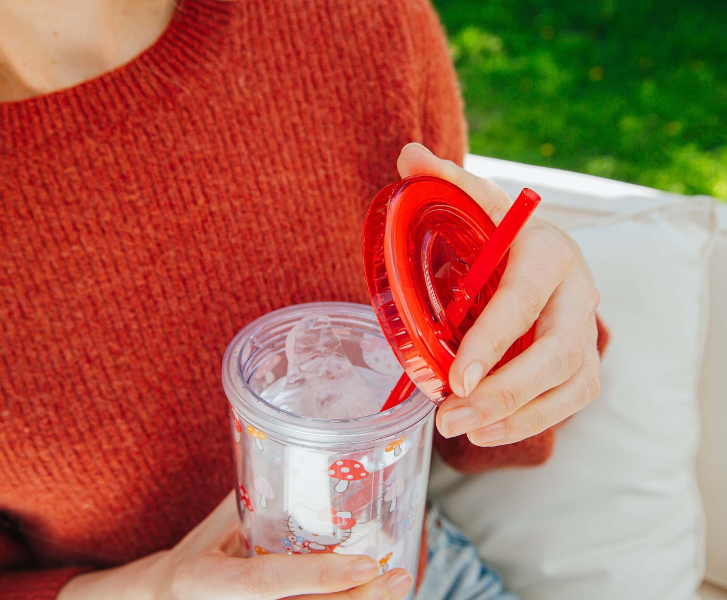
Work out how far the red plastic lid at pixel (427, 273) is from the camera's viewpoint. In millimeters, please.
445 mm
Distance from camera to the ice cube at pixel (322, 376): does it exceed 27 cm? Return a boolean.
true
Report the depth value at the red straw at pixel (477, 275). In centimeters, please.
44.3 cm
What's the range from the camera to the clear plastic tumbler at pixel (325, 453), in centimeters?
45.8 cm
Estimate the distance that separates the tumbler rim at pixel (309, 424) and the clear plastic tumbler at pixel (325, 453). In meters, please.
0.018 m
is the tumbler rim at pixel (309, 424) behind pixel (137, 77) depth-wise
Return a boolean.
false
